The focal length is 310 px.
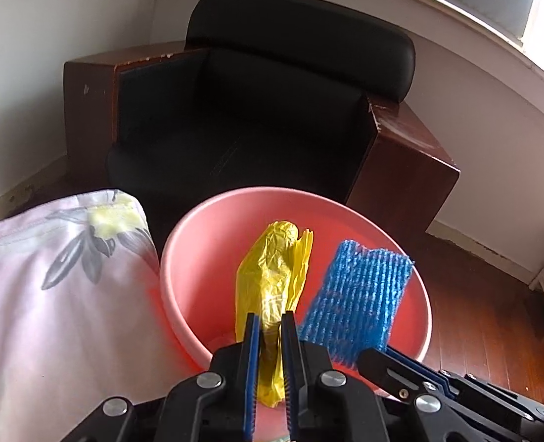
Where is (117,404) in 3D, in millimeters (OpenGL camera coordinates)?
(-40, -47, -61)

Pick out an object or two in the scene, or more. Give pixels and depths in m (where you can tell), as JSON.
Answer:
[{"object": "pink bucket", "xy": [195, 306]}, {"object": "blue foam fruit net", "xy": [353, 301]}, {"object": "floral cloth", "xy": [41, 306], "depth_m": 0.174}, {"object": "crumpled yellow plastic bag", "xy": [274, 271], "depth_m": 0.143}]

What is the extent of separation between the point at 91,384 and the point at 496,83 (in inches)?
55.73

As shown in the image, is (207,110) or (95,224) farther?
(207,110)

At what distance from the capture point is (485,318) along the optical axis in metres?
1.01

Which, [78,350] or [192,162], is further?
[192,162]

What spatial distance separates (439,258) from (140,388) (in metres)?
1.39

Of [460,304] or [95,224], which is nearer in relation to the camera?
[95,224]

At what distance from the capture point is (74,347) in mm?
165

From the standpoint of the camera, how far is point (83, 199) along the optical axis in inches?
10.23

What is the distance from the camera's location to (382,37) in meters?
0.84

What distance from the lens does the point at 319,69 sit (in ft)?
2.98

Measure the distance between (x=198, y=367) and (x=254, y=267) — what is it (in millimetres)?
84

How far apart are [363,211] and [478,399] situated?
47.7cm

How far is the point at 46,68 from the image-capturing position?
754 millimetres

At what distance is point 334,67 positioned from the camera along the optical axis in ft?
2.94

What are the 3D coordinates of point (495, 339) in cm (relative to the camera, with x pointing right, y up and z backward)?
(90.9, -45.9, -91.9)

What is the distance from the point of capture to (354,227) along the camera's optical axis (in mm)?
313
